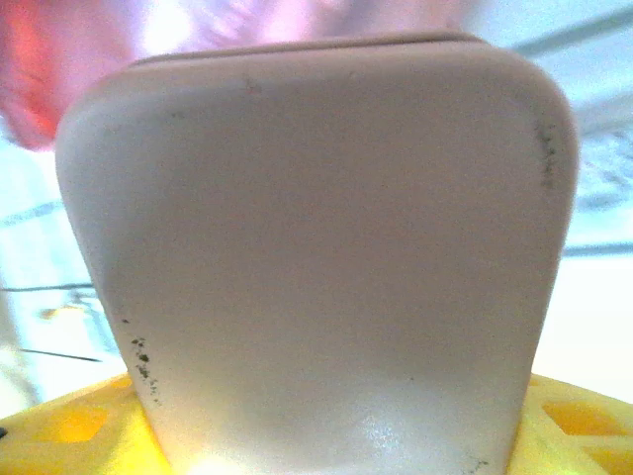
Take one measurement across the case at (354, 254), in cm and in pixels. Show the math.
Real size ≈ 6.6 cm
Opposite edges: (83, 254), (559, 254)
Apparent size = 559 - 83 = 476 px
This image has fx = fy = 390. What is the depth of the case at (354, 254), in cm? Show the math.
Distance from the camera = focal length · real size / apparent size = 390 · 6.6 / 476 = 5.4 cm
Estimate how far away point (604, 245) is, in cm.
17.2
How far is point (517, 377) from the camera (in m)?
0.060
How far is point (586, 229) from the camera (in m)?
0.175
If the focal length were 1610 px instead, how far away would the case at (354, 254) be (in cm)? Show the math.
Distance from the camera = focal length · real size / apparent size = 1610 · 6.6 / 476 = 22.3 cm
